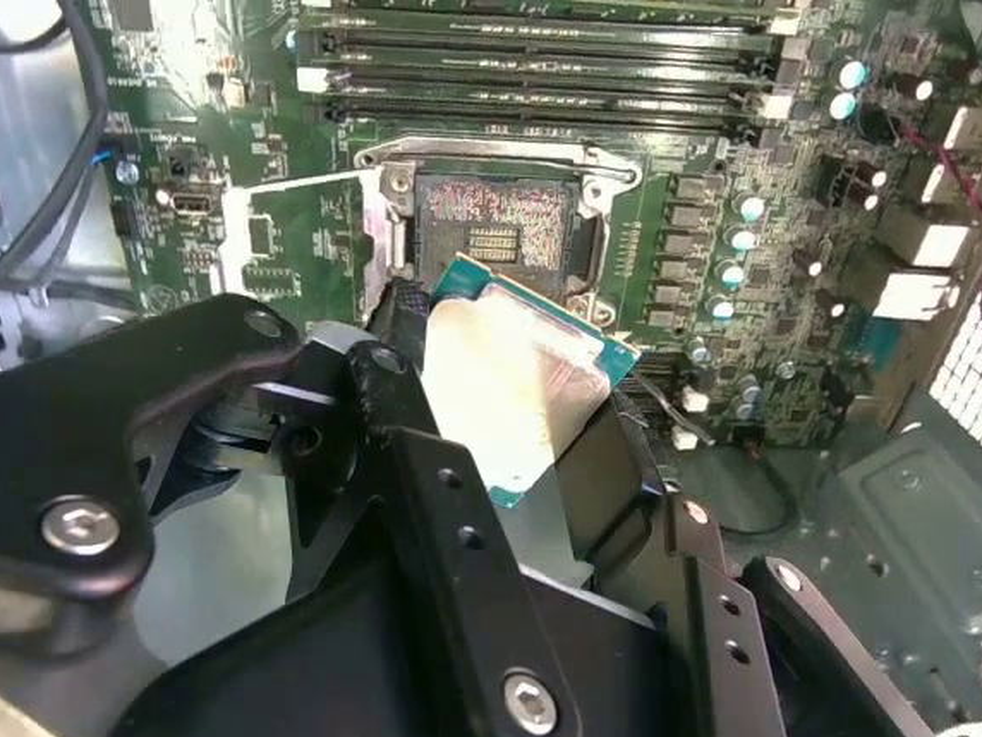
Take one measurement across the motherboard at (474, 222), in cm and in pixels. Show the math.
Actual span ≈ 30.4 cm
Opposite edges: (114, 222), (975, 222)
Span in pixels = 975 - 114 = 861 px
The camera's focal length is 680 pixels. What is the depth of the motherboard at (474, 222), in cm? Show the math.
Depth = focal length × actual span / span in pixels = 680 × 30.4 / 861 = 24.0 cm
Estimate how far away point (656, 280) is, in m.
0.27
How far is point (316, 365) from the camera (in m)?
0.11
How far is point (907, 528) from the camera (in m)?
0.23
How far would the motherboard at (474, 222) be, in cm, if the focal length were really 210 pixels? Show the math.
Depth = focal length × actual span / span in pixels = 210 × 30.4 / 861 = 7.4 cm
